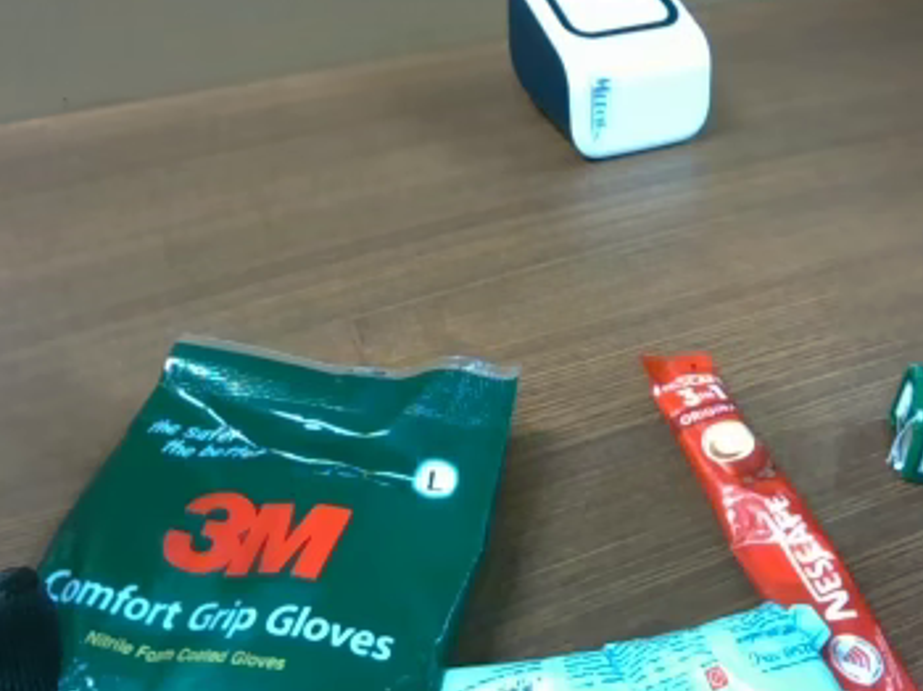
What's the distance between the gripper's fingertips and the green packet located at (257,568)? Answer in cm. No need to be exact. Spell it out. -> eighteen centimetres
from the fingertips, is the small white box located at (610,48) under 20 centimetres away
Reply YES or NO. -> NO
